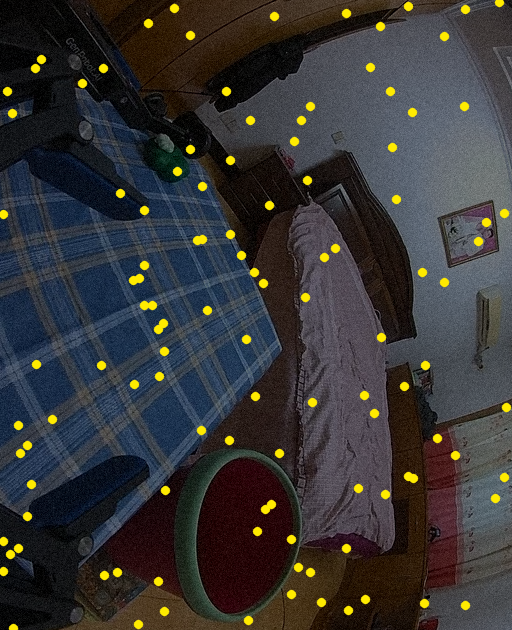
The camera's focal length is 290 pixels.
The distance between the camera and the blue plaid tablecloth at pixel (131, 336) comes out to 27.4cm.
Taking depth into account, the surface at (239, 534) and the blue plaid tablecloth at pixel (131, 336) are 36.6cm apart.
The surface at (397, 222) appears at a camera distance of 223.2cm.
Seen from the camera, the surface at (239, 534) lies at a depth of 37.1cm.
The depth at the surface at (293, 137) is 191.3cm.
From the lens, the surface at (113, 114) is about 35.4cm away.
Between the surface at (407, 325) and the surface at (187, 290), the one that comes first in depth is the surface at (187, 290).
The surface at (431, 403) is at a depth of 306.8cm.
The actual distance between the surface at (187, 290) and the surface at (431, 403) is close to 374.6cm.
